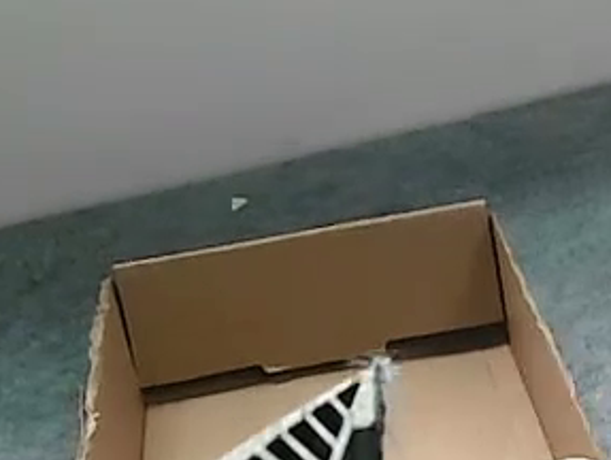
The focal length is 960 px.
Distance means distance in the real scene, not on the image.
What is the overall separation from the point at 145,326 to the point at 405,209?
0.16 metres

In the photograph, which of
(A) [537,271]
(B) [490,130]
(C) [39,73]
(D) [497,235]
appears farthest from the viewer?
(B) [490,130]

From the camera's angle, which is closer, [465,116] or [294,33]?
[294,33]

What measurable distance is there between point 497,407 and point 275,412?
0.282 ft

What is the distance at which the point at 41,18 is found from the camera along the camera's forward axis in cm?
47.5

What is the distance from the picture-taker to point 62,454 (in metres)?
0.38

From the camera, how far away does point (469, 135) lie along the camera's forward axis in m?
0.53

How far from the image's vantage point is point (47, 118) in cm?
50.0

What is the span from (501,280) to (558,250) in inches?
2.61

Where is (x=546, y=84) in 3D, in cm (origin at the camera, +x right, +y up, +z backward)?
(14.1, 8.6, -55.4)

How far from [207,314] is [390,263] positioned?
0.244 ft

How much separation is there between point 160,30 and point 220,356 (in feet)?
0.61

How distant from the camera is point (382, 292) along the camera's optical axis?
0.39 metres

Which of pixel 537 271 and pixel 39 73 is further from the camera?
pixel 39 73

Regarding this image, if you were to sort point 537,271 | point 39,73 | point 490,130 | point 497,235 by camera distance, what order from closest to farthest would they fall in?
point 497,235, point 537,271, point 39,73, point 490,130

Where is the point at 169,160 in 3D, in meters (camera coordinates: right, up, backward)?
(-0.072, 0.037, -0.526)

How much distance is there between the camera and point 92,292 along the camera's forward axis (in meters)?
0.46

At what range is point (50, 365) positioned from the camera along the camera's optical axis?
1.394ft

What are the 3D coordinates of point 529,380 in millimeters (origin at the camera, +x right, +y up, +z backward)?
(84, -57, -355)

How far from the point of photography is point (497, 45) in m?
0.53

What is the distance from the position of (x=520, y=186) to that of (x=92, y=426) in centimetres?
25.9

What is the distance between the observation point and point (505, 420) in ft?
1.16

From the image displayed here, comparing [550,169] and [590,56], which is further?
[590,56]
